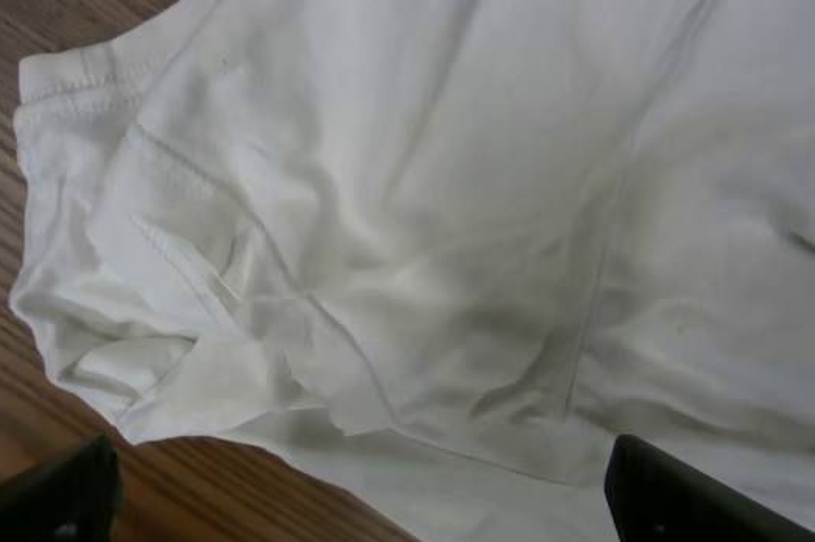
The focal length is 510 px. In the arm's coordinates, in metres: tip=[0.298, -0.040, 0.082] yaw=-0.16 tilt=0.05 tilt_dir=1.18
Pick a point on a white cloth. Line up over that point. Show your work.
White cloth: pixel (448, 235)
Spot straight below the gripper: (362, 270)
Gap right in the image: about 0.029 m
Gap up in the image: about 0.013 m
Image right, in the arm's axes = (cos(yaw), sin(yaw)) = (cos(-0.16), sin(-0.16)) = (0.987, -0.159)
Image up, in the arm's axes = (-sin(yaw), cos(yaw)) = (0.159, 0.987)
Move = gap right * image right + gap up * image up = 0.029 * (0.987, -0.159) + 0.013 * (0.159, 0.987) = (0.031, 0.008) m
Goal = tip + move = (0.298, -0.040) + (0.031, 0.008) = (0.329, -0.032) m
Length of the move = sqrt(0.031^2 + 0.008^2) = 0.032 m
Lined up before the move (within 0.02 m)? 0.032 >= 0.02, so no
